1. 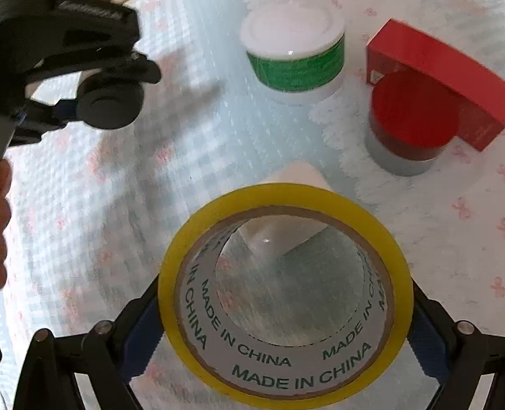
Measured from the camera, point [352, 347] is 9.3 cm away.
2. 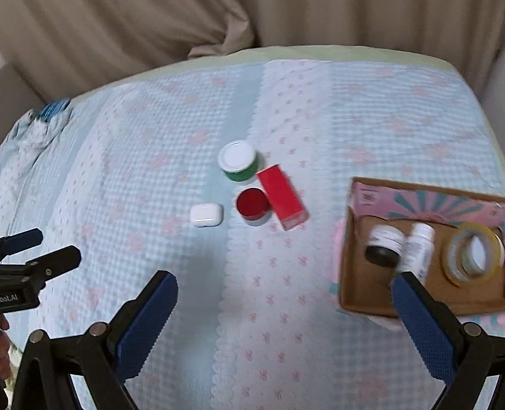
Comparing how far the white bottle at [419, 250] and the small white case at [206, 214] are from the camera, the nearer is the white bottle.
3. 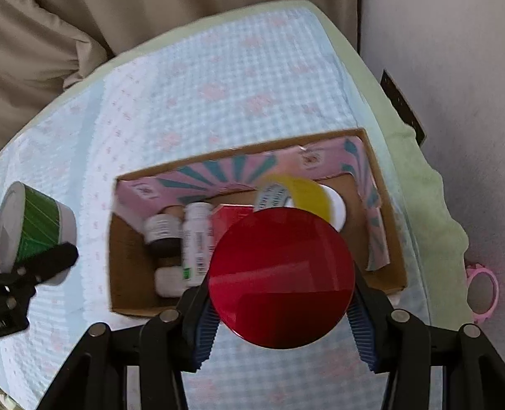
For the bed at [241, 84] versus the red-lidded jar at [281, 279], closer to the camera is the red-lidded jar.
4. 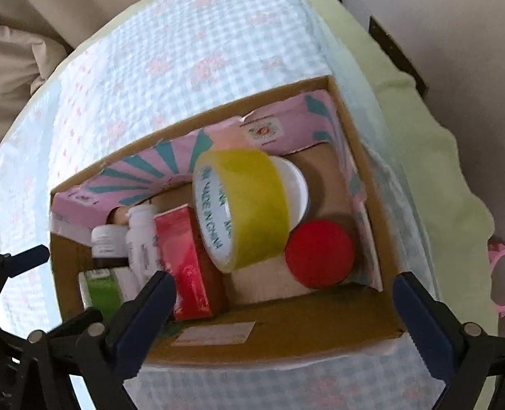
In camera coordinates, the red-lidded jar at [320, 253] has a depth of 18.1 cm.
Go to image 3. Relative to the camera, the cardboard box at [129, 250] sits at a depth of 30.2 cm.
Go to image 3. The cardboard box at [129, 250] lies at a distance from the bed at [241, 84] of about 33.1 cm.
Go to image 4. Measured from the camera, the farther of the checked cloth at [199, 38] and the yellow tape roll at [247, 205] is the checked cloth.
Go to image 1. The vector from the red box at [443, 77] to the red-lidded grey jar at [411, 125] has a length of 4.3 cm.
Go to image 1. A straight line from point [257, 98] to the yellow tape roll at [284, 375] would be 17.7 cm long.
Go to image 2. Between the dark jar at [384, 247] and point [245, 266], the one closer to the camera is the dark jar at [384, 247].
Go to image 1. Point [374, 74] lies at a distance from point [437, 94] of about 4.8 cm.
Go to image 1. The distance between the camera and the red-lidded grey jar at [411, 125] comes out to 10.5 cm.
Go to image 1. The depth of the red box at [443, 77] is 10.1 cm.
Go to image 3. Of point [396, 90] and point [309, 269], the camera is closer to point [309, 269].
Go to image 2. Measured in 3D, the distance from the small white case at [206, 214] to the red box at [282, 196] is 14.4 cm.
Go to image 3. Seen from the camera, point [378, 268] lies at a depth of 23.6 cm.
